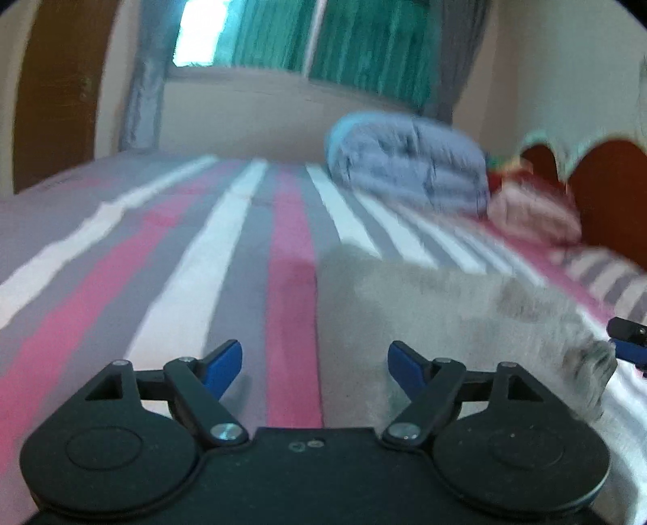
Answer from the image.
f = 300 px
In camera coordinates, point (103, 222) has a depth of 0.343 m.
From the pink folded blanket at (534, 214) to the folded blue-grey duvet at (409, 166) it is 0.500 m.
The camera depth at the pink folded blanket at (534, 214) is 0.832 m.
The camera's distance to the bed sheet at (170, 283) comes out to 0.252 m.
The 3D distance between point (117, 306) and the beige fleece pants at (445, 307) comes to 0.263 m.
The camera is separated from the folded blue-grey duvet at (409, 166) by 0.805 m.
